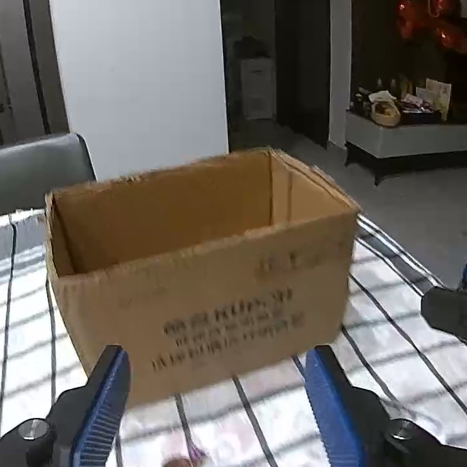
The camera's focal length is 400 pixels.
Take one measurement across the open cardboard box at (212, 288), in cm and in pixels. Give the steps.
Real size ~ 20.2 cm
Edges: (187, 164), (231, 377)
Size in the image = sqrt((231 - 187)**2 + (377 - 164)**2) = 217 px
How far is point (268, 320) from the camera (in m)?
0.31
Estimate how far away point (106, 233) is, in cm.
37.9
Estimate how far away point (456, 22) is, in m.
2.06
